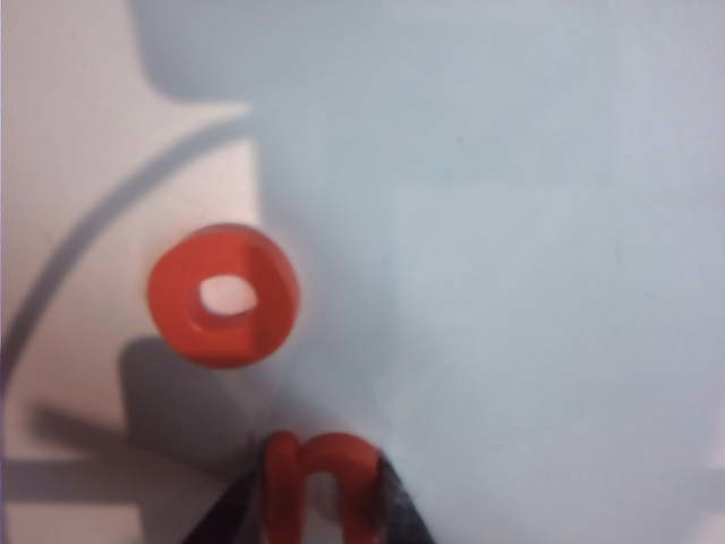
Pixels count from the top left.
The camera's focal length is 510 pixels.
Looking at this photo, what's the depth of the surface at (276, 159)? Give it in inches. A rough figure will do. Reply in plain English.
The camera is separated from the surface at (276, 159) by 3 in.

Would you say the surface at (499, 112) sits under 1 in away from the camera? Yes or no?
No.

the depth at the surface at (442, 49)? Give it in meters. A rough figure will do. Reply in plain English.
The surface at (442, 49) appears at a camera distance of 0.08 m.

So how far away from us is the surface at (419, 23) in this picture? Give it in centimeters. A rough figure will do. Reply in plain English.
In camera coordinates, the surface at (419, 23) has a depth of 7 cm.

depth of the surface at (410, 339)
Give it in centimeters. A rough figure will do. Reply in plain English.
The range from the camera to the surface at (410, 339) is 9 cm.

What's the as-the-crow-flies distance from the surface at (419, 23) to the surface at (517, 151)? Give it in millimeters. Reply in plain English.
As the crow flies, the surface at (419, 23) to the surface at (517, 151) is 24 mm.

